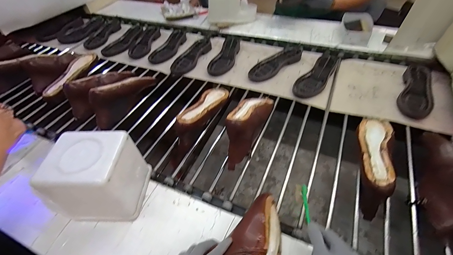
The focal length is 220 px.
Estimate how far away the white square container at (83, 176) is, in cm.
49.6
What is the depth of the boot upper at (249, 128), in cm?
65.9
